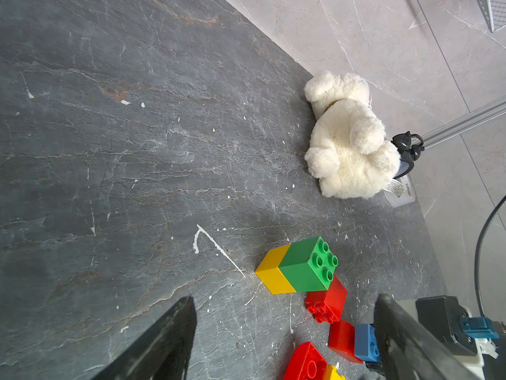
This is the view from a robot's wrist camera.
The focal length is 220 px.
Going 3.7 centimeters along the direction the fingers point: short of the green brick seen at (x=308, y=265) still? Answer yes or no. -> Yes.
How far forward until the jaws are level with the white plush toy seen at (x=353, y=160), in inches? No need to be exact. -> Roughly 11 inches.
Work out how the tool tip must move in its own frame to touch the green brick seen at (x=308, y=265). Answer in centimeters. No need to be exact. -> Right: 2 centimeters / down: 5 centimeters / forward: 8 centimeters.
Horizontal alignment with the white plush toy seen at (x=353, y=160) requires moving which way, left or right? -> Right.
